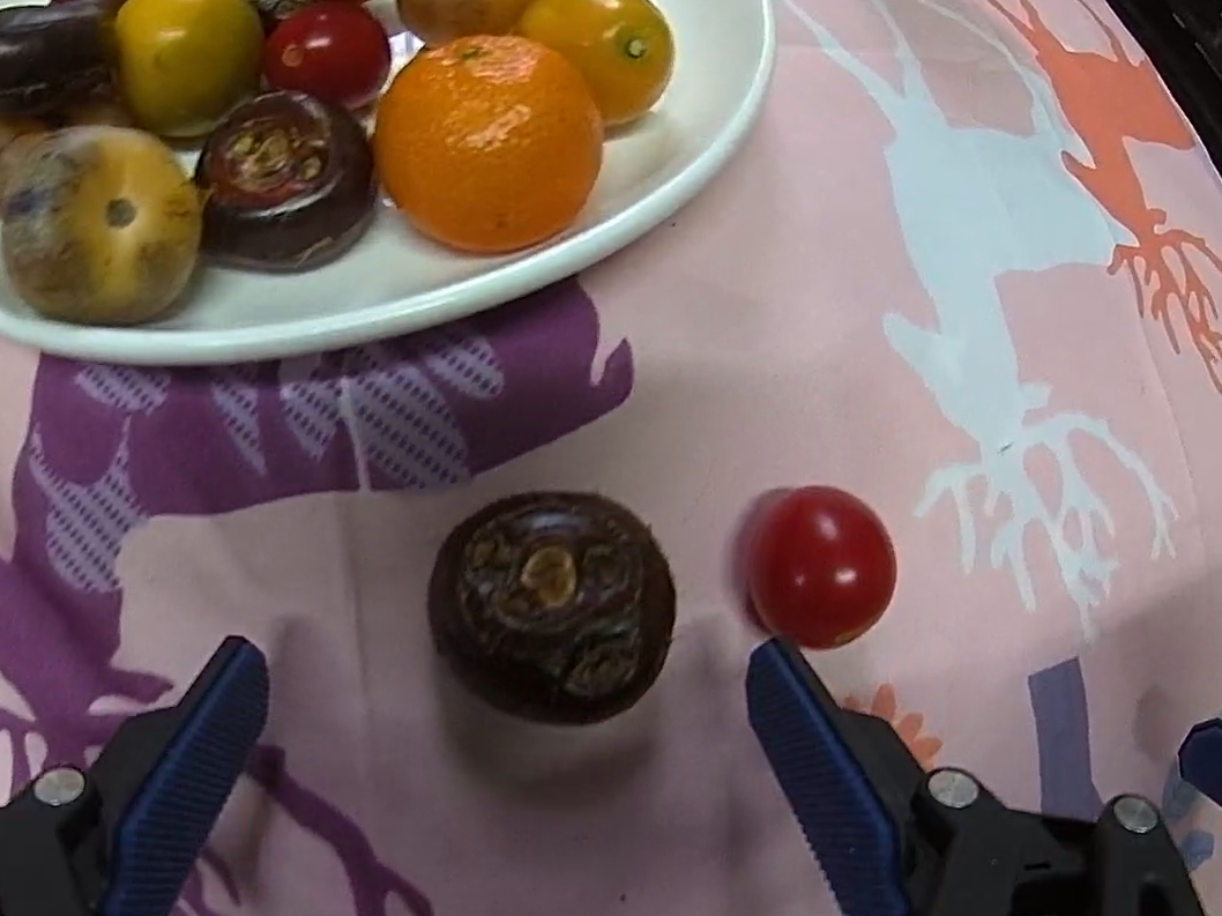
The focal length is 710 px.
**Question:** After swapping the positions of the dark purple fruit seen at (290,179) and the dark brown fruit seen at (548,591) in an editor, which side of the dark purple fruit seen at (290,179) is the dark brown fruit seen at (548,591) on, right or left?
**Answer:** left

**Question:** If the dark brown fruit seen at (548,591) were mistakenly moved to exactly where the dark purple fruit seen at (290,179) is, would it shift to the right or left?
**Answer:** left

